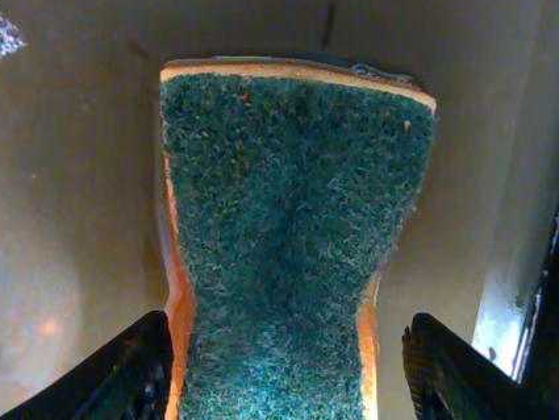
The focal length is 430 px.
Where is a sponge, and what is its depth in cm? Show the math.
Pixel: (292, 210)
Endpoints: (169, 238), (397, 238)
Size in pixels = 397 - 169 = 228 px
Actual size ≈ 4.6 cm
Distance = focal length * actual size / size in pixels = 430 * 4.6 / 228 = 8.7 cm
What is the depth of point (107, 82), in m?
0.096
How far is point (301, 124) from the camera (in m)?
0.079
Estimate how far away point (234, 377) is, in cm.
8.7
